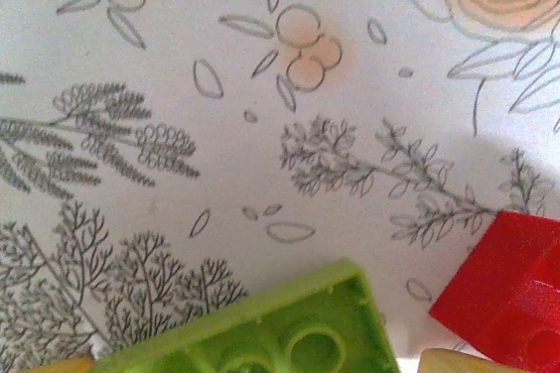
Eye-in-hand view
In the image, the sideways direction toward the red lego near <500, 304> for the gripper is right.
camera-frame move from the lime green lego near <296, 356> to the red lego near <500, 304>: 0.042 metres right, 0.014 metres up and 0.010 metres back
